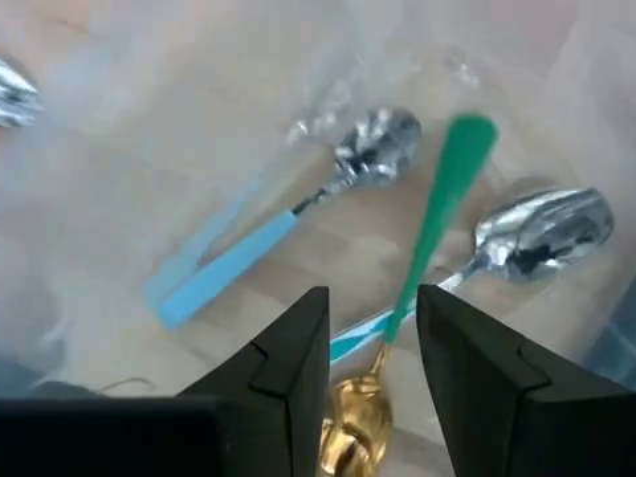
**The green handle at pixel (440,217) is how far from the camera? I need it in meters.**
Approximately 0.208 m.

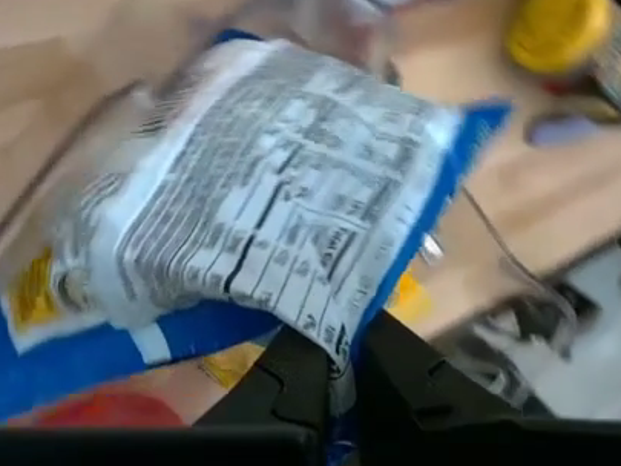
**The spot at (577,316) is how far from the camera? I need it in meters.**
Approximately 0.433 m.

